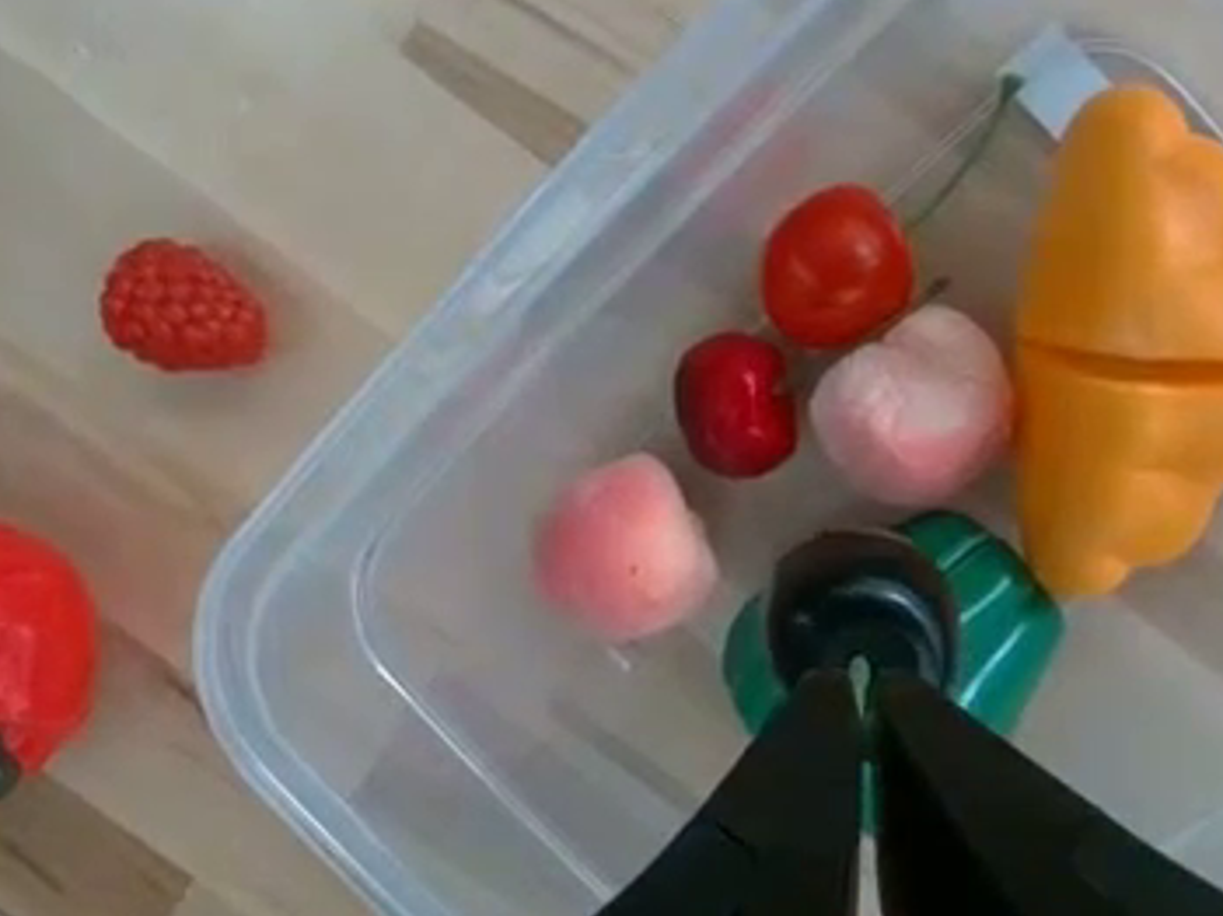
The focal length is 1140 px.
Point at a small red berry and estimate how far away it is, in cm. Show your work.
Pixel: (179, 312)
Edge pixels: (183, 246), (183, 368)
Size in the image = 368 - 246 = 122 px
Actual size ≈ 2.2 cm
Distance from the camera = focal length · actual size / size in the image = 1140 · 2.2 / 122 = 20.6 cm
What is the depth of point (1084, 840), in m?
0.07
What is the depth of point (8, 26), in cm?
21.0
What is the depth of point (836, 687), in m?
0.10
